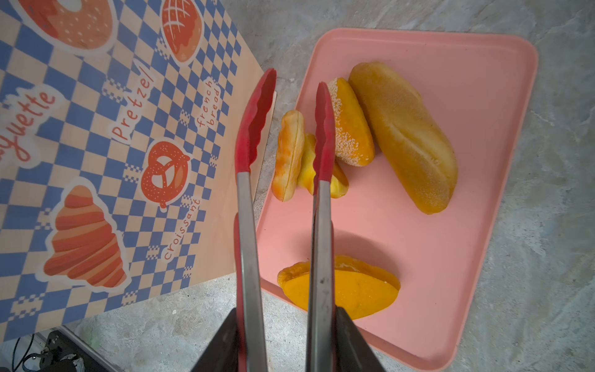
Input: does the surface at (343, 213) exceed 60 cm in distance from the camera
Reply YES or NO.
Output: NO
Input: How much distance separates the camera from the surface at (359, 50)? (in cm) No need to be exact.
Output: 31 cm
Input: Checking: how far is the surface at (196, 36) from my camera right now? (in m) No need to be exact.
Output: 0.19 m
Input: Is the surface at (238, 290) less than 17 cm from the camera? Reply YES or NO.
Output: YES
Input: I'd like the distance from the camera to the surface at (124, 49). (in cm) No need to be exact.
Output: 14 cm
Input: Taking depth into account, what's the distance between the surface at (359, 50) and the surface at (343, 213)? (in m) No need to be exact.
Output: 0.23 m
